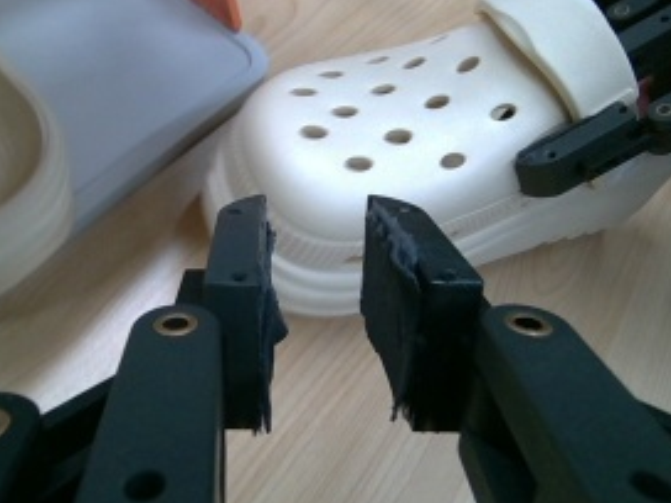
Pixel (43, 432) — depth? -> 5.8 centimeters
How far from pixel (615, 28) is pixel (107, 319)? -> 23.0 centimeters
Camera distance of pixel (316, 304)? -> 21.1 centimeters
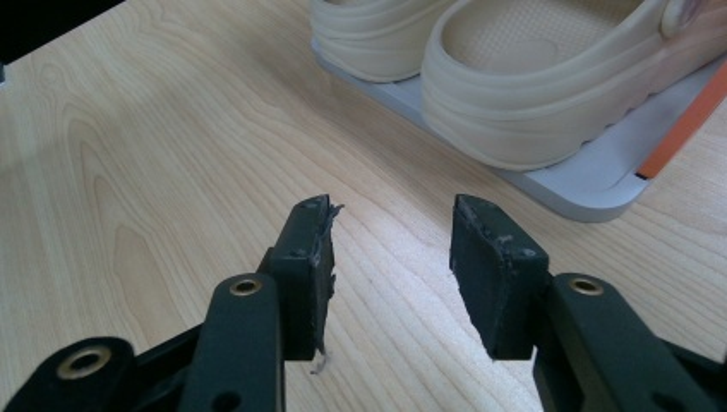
Pixel (438, 260) — depth? -> 18.1 centimeters
How far from pixel (606, 133) is pixel (42, 383)? -> 22.5 centimeters
Camera distance of pixel (482, 241)? -> 8.2 centimeters
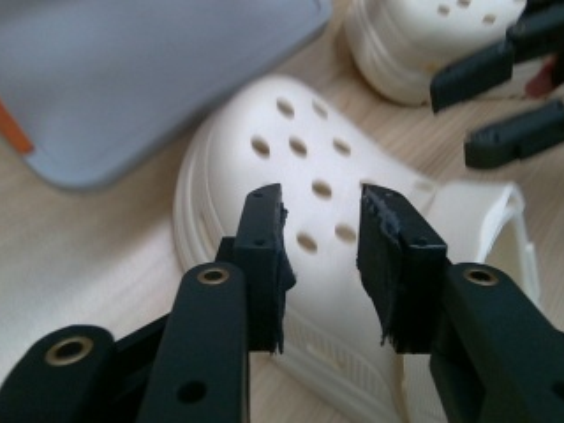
Pixel (244, 32) — depth? -> 26.2 centimeters
How far from pixel (150, 192) is pixel (244, 32)? -> 13.3 centimeters
Camera distance of pixel (94, 131)? -> 20.5 centimeters
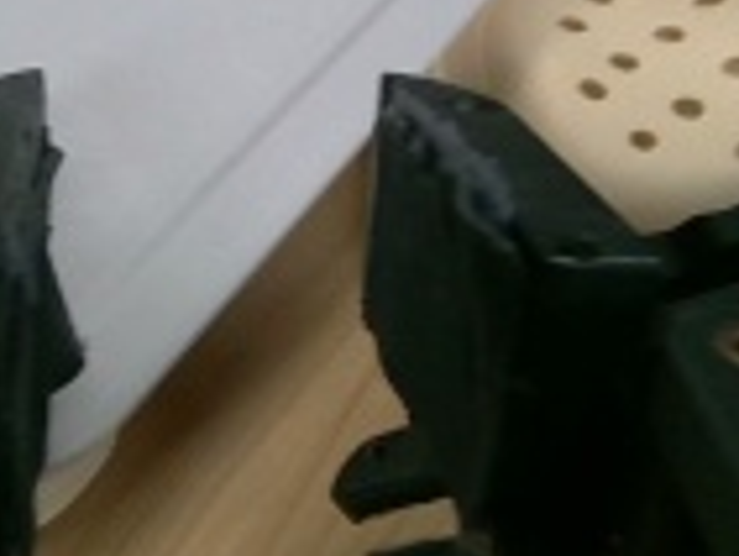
Pixel (170, 537) — depth? -> 28.7 centimeters
How far from pixel (736, 212) is pixel (170, 537)? -> 15.1 centimeters
Camera distance of pixel (736, 212)? -> 22.4 centimeters
